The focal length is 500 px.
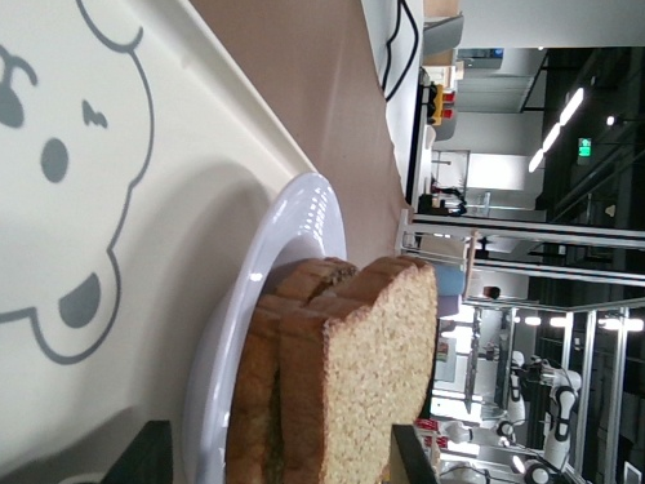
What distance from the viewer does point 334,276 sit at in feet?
0.792

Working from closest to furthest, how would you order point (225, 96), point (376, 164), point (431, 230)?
point (225, 96) < point (376, 164) < point (431, 230)

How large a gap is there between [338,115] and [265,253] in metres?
0.287

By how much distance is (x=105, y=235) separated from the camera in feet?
0.473

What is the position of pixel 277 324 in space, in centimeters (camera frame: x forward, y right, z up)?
(18.4, -1.7, -3.1)

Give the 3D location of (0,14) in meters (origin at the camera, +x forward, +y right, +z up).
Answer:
(0.106, -0.068, 0.048)

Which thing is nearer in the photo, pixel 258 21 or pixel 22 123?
pixel 22 123

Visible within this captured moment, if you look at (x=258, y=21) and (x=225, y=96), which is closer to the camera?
(x=225, y=96)

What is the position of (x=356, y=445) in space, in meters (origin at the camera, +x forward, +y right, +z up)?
(0.210, 0.015, -0.088)

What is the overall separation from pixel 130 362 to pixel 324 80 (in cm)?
28.6

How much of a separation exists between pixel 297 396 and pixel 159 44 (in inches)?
5.09

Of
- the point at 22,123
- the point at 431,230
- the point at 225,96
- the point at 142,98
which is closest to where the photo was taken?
the point at 22,123

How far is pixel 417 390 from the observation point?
30.0 centimetres

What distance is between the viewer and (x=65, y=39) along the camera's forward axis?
0.124m

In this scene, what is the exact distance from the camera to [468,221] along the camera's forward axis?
1.315m

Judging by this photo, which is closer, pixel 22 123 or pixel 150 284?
pixel 22 123

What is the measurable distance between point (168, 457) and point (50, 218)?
79 mm

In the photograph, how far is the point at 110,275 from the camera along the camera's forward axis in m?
0.147

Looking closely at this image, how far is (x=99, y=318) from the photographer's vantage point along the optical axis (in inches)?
5.66

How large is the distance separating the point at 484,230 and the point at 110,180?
126.9 cm

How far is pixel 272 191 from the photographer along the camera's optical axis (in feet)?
0.933

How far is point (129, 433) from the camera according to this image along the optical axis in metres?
0.162
